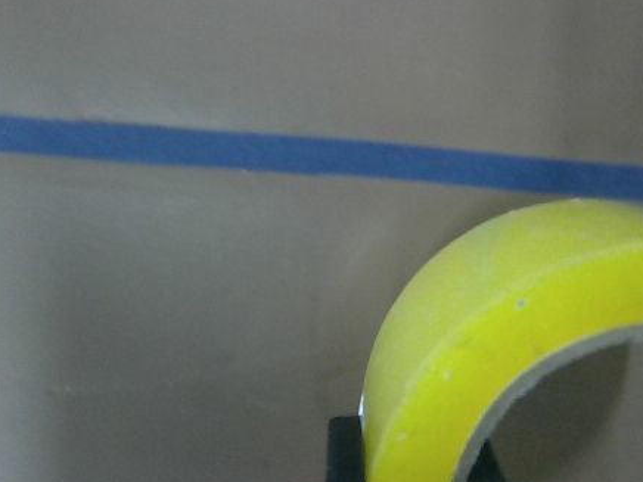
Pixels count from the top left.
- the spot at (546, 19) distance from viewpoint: 185mm.
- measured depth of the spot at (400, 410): 126mm.
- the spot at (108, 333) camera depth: 201mm.
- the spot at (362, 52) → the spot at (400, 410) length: 104mm.
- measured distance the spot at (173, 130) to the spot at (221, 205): 25mm.
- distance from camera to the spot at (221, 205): 194mm.
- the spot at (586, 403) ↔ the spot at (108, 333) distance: 142mm.
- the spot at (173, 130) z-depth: 191mm.
